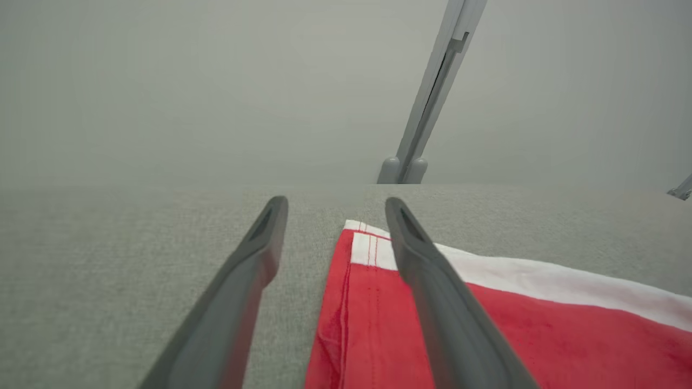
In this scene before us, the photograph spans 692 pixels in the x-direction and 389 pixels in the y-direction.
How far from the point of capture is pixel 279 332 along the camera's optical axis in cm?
14.7

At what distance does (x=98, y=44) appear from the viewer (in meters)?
0.357

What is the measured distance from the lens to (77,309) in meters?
0.140

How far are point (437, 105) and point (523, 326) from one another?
0.439 m

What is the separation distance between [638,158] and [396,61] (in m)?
0.805

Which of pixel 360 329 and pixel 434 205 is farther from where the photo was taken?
pixel 434 205

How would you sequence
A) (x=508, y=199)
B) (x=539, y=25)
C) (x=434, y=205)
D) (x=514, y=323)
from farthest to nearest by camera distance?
(x=539, y=25)
(x=508, y=199)
(x=434, y=205)
(x=514, y=323)

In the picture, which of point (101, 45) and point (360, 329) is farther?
point (101, 45)

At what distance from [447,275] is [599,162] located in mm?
922

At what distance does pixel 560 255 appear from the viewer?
236 mm

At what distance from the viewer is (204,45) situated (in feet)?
1.268

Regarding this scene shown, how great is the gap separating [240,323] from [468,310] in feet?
0.176

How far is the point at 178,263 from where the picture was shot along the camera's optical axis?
176mm

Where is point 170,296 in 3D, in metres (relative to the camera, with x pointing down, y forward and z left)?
(0.065, 0.155, 0.103)

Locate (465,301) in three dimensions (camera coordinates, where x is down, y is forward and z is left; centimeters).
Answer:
(2.8, 6.4, -2.9)

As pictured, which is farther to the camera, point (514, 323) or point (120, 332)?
point (514, 323)

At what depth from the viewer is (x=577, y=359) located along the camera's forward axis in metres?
0.160

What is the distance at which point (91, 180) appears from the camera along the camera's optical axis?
0.477 m

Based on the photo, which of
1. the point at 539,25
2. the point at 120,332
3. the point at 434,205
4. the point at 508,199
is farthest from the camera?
the point at 539,25

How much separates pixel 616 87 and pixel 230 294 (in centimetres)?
85.4

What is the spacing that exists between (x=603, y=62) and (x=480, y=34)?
0.310 m

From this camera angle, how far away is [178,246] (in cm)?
18.8

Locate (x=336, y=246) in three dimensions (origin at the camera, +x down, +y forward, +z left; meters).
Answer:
(0.045, 0.206, 0.006)
